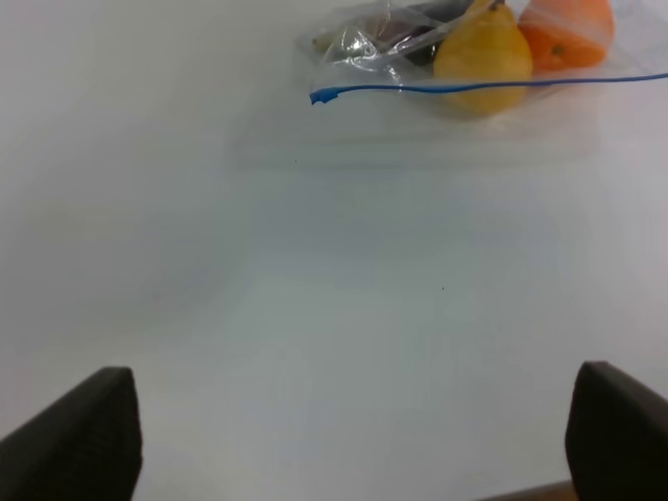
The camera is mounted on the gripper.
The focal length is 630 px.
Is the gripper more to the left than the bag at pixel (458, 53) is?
Yes
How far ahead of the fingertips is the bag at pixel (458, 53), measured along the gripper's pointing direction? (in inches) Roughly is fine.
~16 in
